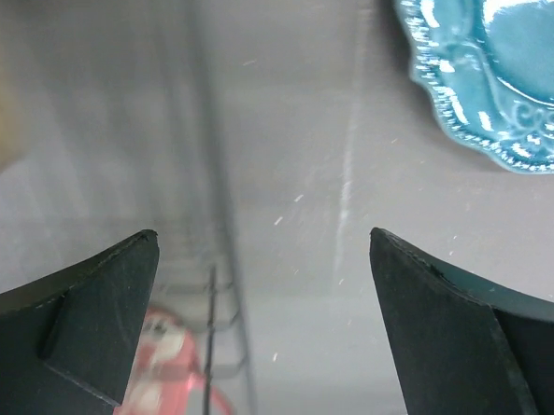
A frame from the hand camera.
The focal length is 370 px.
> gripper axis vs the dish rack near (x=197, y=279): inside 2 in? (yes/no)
no
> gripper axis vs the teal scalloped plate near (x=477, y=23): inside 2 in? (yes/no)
no
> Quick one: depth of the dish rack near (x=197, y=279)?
Approximately 10.5 in.
